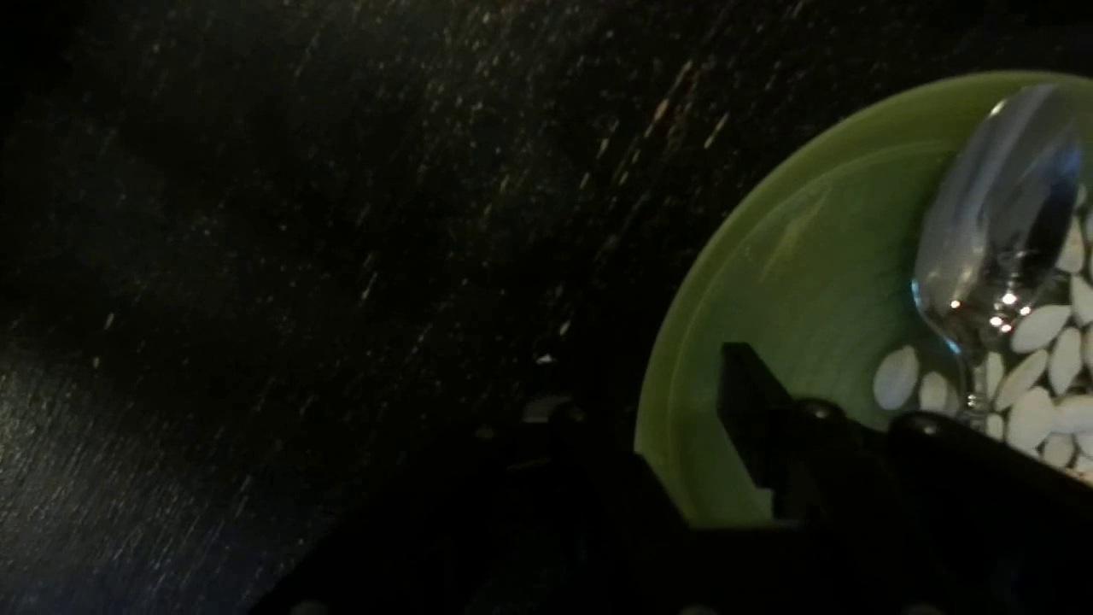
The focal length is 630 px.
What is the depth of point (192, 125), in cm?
15.1
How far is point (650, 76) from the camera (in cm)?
16.1
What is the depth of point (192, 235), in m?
0.16
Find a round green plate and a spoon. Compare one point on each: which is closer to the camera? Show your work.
Round green plate: at (795, 289), depth ≈ 17.8 cm
Spoon: at (996, 223), depth ≈ 15.7 cm
Comparison: 15.7 < 17.8
Closer to the camera: spoon
